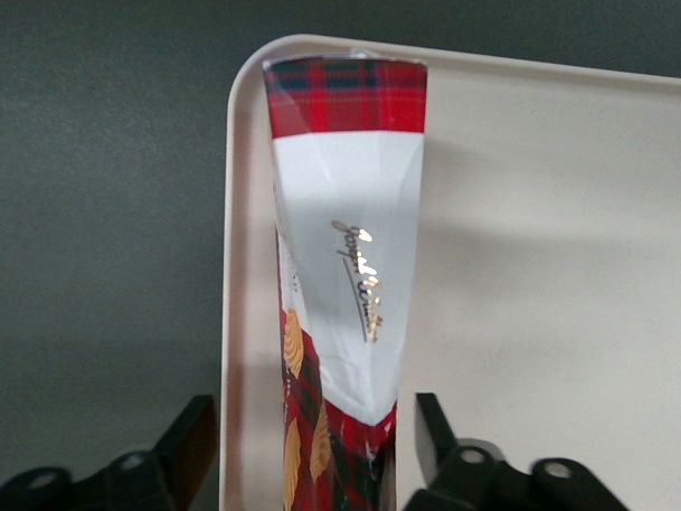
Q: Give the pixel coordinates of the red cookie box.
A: <346, 272>
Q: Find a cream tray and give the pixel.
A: <541, 272>
